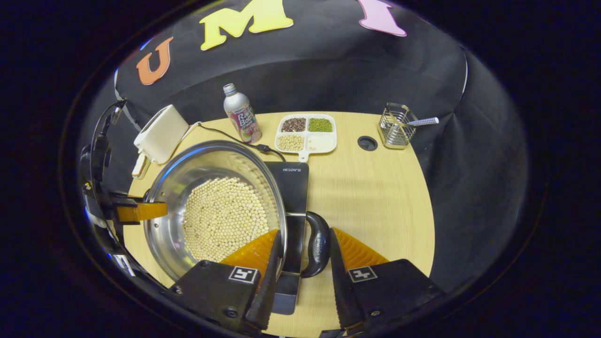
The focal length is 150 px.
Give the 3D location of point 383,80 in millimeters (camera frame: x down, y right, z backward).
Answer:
(-354, 280, -366)

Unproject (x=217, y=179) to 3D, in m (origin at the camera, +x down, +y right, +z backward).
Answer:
(0.012, -0.140, -0.225)

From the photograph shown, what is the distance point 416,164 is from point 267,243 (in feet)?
1.27

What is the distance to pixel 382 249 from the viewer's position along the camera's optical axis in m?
0.22

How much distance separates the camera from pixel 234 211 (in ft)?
0.66

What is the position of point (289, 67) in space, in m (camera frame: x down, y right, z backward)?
(-0.385, -0.036, -0.375)

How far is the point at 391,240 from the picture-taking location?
0.23 metres

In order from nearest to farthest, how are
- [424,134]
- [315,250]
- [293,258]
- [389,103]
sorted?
1. [315,250]
2. [293,258]
3. [389,103]
4. [424,134]

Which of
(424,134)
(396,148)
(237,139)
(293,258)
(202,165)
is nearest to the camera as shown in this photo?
(293,258)

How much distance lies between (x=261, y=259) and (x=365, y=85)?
573 mm

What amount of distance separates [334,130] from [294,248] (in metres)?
0.33

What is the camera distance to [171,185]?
7.59 inches

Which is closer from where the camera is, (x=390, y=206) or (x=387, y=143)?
(x=390, y=206)

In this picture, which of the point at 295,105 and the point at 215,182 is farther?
the point at 295,105

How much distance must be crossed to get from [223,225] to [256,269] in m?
0.15

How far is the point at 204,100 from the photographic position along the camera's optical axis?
0.48 meters

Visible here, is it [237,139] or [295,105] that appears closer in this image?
[237,139]

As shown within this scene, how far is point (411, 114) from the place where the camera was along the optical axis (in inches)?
10.41

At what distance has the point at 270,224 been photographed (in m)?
0.18

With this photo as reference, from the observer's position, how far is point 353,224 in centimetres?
25.6

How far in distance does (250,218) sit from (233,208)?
0.111 feet

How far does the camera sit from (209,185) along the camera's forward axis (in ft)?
0.73

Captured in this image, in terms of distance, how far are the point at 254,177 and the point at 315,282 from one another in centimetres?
23.3
